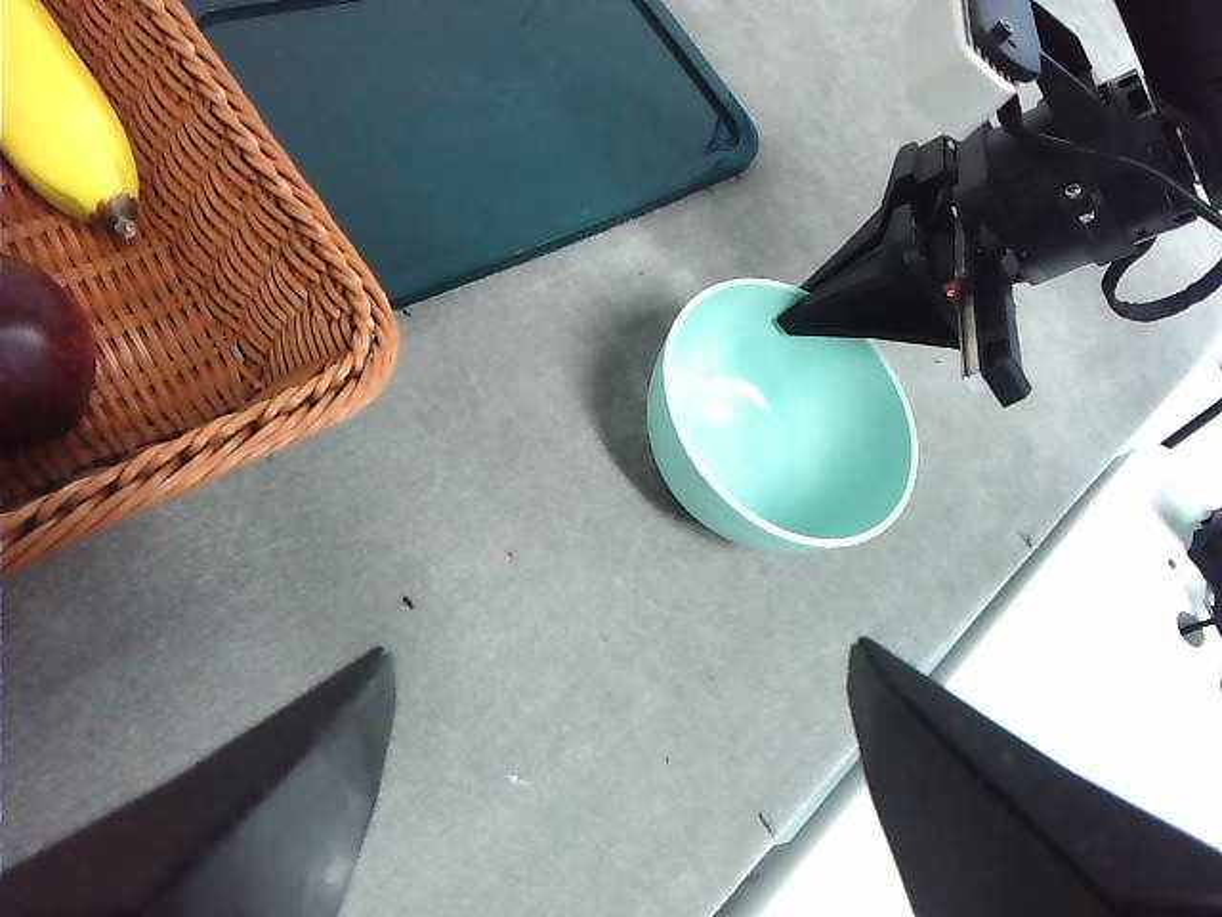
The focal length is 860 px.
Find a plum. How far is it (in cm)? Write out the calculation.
Pixel: (33, 356)
Edge pixels: (48, 276), (48, 440)
Apparent size = 440 - 276 = 164 px
Physical size ≈ 4.7 cm
Distance = focal length * physical size / apparent size = 860 * 4.7 / 164 = 24.6 cm
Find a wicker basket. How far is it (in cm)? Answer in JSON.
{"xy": [256, 289], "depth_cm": 30.2}
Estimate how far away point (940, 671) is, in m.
0.401
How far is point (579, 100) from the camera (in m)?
0.446
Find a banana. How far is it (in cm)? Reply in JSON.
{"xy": [56, 104], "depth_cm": 27.9}
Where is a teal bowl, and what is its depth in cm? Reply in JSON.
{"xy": [783, 419], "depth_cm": 40.9}
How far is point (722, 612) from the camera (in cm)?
36.4
